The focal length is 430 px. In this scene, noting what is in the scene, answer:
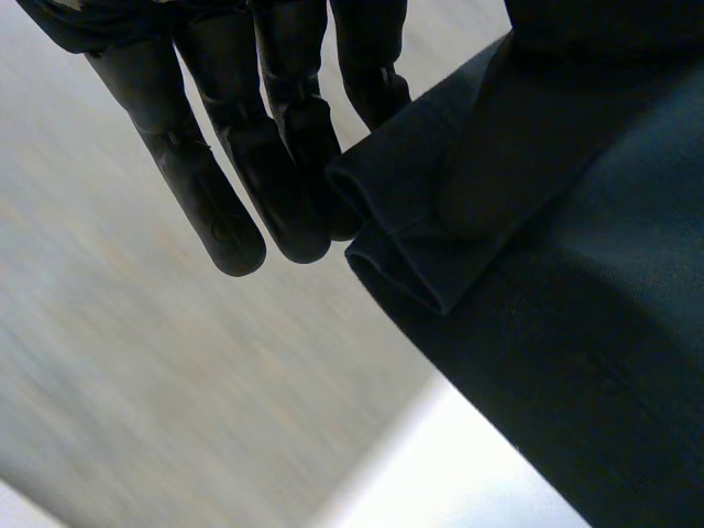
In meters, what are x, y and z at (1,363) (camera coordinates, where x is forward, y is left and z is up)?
(0.495, 0.406, -0.111)

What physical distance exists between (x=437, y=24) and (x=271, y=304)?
479 millimetres

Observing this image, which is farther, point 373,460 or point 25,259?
point 373,460

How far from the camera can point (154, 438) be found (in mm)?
534

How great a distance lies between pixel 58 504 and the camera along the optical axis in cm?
50.6

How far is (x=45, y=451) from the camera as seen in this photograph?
0.504 metres

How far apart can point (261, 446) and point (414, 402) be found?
0.220m

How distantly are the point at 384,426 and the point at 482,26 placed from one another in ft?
2.028

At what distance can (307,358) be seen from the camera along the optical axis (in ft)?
1.917

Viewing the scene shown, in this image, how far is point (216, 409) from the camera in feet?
1.815

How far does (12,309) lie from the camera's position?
498mm

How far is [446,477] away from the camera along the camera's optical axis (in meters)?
0.492

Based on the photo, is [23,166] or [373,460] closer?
[23,166]

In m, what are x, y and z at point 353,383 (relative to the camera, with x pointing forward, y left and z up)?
(0.600, -0.001, -0.161)

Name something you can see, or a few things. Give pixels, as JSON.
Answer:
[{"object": "shorts", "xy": [549, 276]}]

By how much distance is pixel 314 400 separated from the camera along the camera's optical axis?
0.586 metres

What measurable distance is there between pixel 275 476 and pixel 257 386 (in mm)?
124
